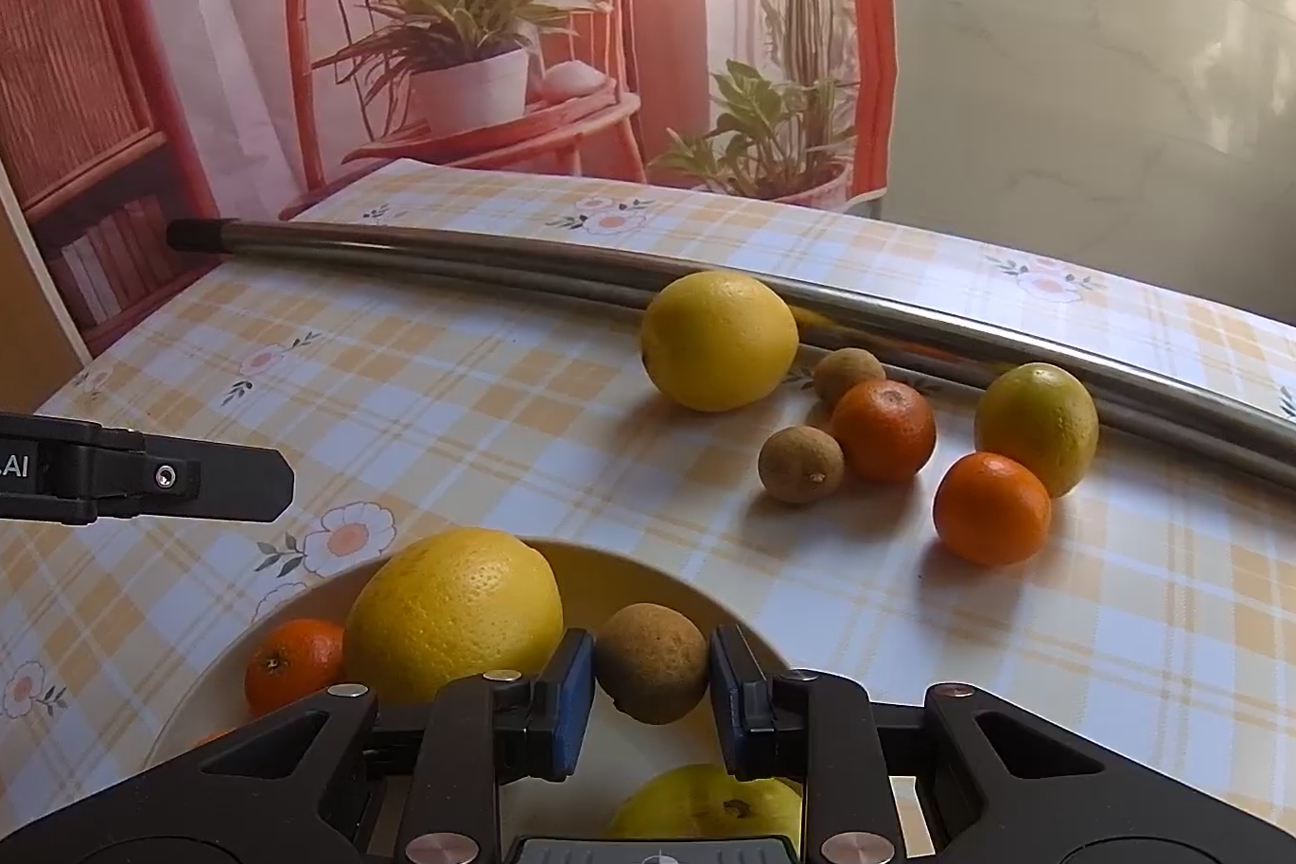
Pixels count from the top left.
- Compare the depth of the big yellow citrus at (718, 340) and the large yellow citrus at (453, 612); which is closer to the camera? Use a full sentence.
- Measured from the camera, the closer of the big yellow citrus at (718, 340) and the large yellow citrus at (453, 612) is the large yellow citrus.
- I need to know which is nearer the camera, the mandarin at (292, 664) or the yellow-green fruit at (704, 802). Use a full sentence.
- When the mandarin at (292, 664) and the yellow-green fruit at (704, 802) are compared by distance to the camera, the closer is the yellow-green fruit.
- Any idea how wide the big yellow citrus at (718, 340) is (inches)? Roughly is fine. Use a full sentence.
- A gripper closing on the big yellow citrus at (718, 340) needs an opening of about 2 in.
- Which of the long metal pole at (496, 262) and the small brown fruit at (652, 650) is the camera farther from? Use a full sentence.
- For the long metal pole at (496, 262) versus the small brown fruit at (652, 650), the deeper object is the long metal pole.
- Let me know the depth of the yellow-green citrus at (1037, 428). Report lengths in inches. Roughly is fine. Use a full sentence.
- The yellow-green citrus at (1037, 428) lies at roughly 8 in from the camera.
